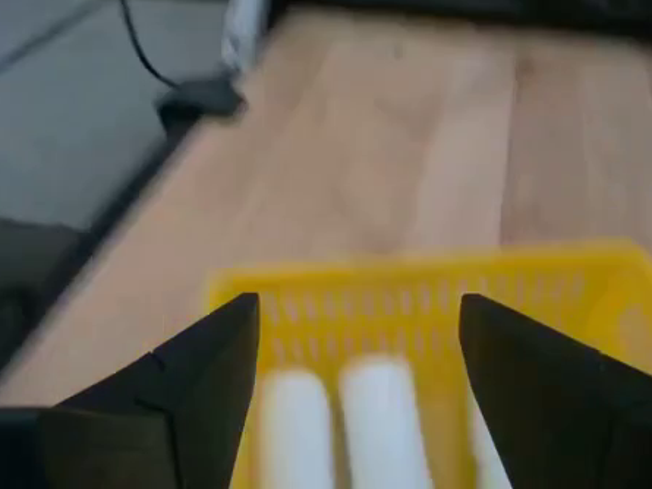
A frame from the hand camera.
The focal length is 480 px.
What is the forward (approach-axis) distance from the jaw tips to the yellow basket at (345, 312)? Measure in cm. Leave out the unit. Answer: 6.2
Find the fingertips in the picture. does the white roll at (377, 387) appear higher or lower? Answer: lower
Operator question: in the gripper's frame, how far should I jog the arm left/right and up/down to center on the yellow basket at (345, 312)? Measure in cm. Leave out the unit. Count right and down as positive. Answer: -0.2, 3.5
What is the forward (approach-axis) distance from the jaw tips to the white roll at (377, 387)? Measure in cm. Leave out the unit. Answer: 4.3
